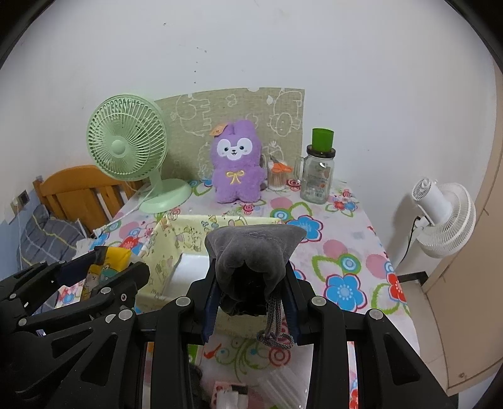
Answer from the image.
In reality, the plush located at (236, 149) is 12.0cm wide.
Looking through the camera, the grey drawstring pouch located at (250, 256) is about 9.0cm away.
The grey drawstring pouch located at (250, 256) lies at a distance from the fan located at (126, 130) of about 38.8cm.
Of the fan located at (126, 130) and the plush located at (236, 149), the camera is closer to the fan.
